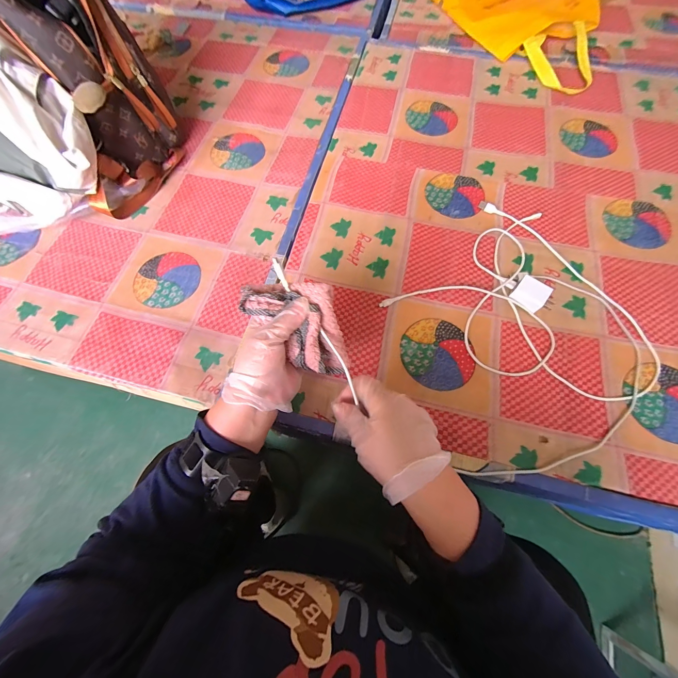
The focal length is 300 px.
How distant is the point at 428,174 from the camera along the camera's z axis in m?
0.57

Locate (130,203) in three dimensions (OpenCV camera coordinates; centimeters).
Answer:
(-39.2, -25.6, 55.5)

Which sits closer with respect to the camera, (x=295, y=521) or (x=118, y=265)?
(x=118, y=265)

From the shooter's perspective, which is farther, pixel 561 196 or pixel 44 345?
pixel 561 196

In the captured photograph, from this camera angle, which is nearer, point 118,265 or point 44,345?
point 44,345

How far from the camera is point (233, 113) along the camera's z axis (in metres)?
0.66

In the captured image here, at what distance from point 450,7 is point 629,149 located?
576 mm

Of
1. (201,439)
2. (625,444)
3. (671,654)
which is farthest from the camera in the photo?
(671,654)

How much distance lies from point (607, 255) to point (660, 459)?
320 millimetres

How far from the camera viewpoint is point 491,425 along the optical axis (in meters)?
0.40

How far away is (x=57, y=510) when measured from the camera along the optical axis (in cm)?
80.6

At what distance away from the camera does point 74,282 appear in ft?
1.62

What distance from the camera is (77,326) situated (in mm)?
466

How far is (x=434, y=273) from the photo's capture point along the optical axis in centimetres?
49.1

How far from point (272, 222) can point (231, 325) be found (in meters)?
0.21

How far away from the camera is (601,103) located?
2.065 ft

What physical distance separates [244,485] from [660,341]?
1.999 feet

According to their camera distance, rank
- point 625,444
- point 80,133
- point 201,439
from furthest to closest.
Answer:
point 80,133
point 625,444
point 201,439

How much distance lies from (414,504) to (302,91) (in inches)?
33.02

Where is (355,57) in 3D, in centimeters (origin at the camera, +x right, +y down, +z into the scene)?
(4.0, -67.7, 70.9)

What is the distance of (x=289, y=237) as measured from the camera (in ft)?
1.71

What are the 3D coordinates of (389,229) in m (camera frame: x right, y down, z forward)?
(0.089, -0.194, 0.522)

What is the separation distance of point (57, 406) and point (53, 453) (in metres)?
0.14
